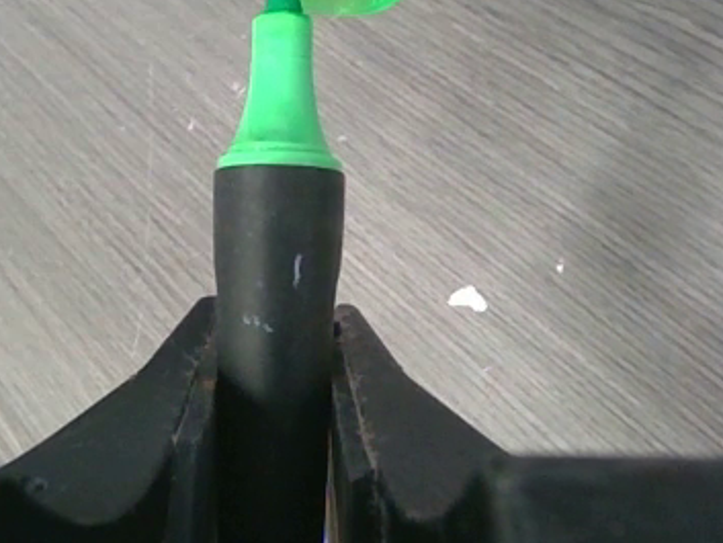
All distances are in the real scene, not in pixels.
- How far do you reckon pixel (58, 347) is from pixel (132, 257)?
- 5.0 centimetres.
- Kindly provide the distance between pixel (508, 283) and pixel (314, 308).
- 14.2 centimetres.
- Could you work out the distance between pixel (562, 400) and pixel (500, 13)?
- 10.7 centimetres.
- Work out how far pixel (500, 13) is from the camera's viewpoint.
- 24.8 centimetres.
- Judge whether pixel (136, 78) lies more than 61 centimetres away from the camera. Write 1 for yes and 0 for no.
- 0
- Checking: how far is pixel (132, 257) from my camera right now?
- 31.3 centimetres.
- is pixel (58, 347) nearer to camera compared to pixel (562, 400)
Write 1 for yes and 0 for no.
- 0
